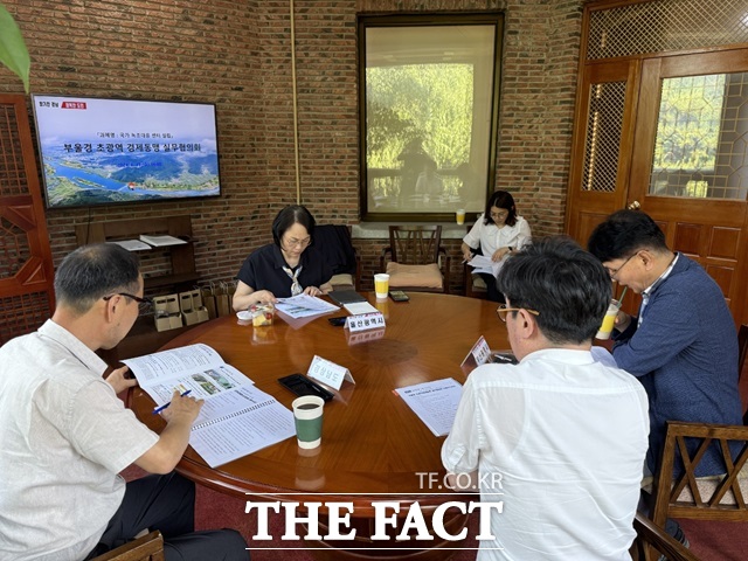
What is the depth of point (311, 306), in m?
2.43
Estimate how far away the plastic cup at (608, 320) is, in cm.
194.4
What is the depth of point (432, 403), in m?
1.50
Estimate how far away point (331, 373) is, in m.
1.61
